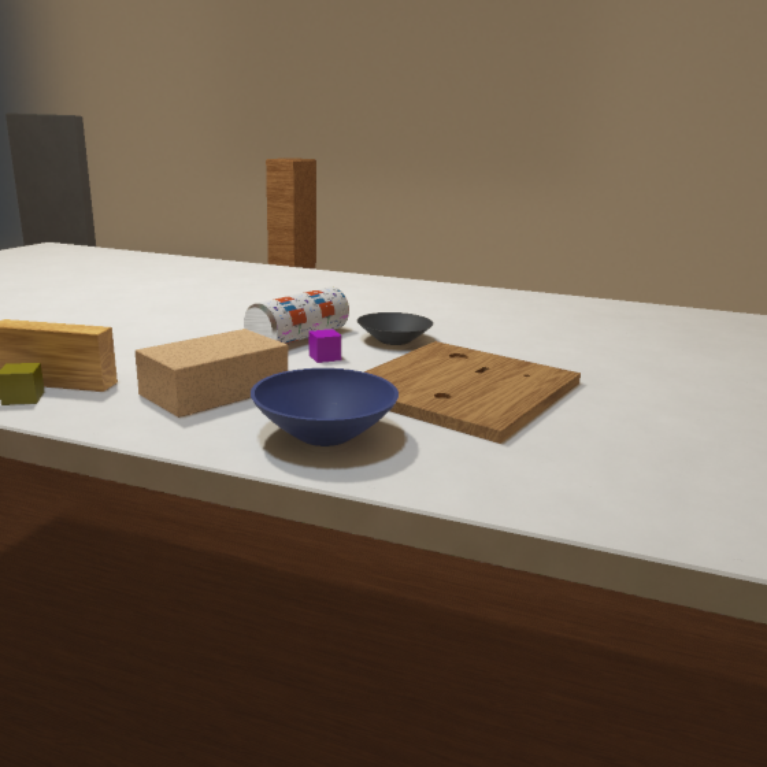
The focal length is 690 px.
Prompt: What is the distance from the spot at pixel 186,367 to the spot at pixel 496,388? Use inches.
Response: around 11.2 inches

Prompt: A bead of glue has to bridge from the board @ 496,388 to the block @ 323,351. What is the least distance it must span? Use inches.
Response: around 2.3 inches

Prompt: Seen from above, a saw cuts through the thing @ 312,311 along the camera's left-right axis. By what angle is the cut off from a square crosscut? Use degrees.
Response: around 36 deg

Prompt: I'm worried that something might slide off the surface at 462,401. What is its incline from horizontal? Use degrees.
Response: around 0 deg

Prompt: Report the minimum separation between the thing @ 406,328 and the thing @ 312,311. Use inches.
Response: around 0.7 inches

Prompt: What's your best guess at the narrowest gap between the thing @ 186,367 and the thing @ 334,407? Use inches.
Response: around 1.9 inches

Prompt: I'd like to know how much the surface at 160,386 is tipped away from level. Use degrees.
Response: around 90 deg

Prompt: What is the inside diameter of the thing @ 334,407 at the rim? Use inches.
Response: around 4.4 inches

